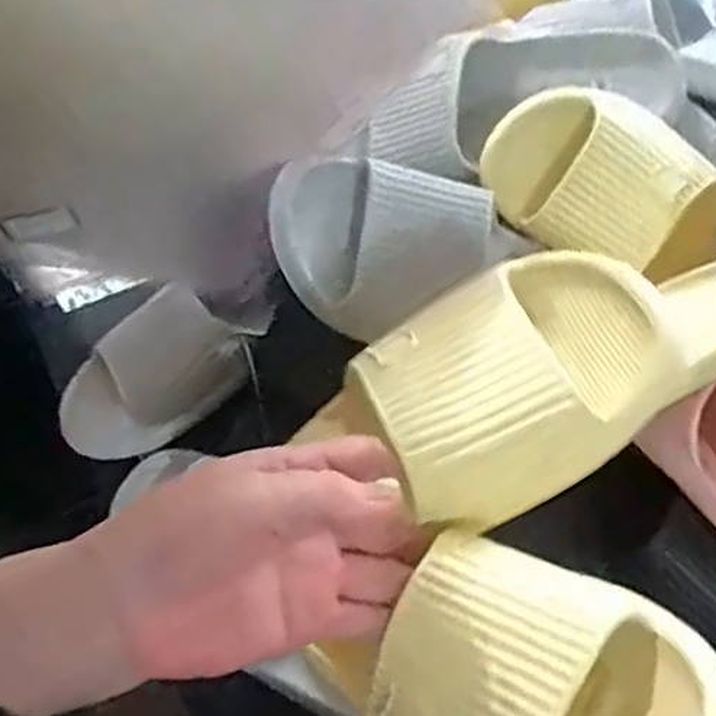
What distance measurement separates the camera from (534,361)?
1.167 ft

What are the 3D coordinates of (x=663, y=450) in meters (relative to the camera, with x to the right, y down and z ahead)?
(0.180, 0.054, 0.510)

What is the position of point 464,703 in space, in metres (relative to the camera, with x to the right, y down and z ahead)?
(0.040, 0.130, 0.320)

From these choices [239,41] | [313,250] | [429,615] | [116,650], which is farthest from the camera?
[313,250]

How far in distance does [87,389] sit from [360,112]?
11.66 inches

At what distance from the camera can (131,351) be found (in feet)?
2.185

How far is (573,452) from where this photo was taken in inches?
14.10

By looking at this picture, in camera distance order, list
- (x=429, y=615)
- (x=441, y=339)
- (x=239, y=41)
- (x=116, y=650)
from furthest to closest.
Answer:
(x=239, y=41) → (x=441, y=339) → (x=429, y=615) → (x=116, y=650)

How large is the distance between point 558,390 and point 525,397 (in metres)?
0.013

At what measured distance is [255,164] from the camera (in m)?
0.544

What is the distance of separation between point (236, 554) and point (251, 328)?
0.355 meters

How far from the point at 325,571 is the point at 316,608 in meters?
0.014

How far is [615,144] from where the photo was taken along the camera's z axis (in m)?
0.571

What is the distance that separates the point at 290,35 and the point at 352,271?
5.28 inches

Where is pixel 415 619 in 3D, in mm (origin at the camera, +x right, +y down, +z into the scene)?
(22, 101, 334)

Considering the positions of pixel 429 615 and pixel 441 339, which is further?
pixel 441 339

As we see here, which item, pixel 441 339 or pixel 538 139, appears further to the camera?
pixel 538 139

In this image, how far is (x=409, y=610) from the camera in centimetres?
33.5

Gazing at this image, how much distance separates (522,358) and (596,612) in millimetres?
106

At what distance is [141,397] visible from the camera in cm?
68.6

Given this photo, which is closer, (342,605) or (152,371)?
(342,605)

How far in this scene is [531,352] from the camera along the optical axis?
35.8 centimetres

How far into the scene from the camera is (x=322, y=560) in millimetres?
338
